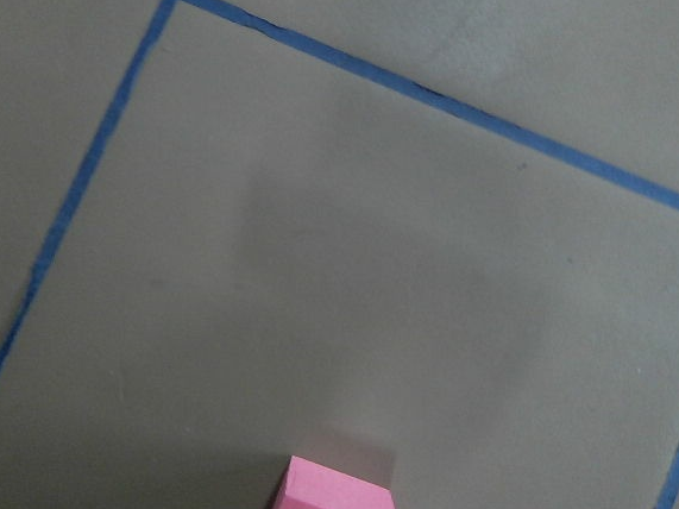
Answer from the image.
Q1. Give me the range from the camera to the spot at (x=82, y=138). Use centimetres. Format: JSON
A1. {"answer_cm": 33.4}

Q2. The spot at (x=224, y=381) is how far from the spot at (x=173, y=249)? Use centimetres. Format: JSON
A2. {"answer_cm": 8.5}

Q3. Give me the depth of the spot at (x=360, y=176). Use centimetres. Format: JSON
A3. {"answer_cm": 33.6}

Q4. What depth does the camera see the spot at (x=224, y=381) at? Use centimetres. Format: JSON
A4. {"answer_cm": 32.9}

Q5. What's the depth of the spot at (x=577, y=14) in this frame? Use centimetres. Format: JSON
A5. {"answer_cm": 34.3}

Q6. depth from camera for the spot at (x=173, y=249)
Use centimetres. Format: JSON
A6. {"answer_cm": 33.2}

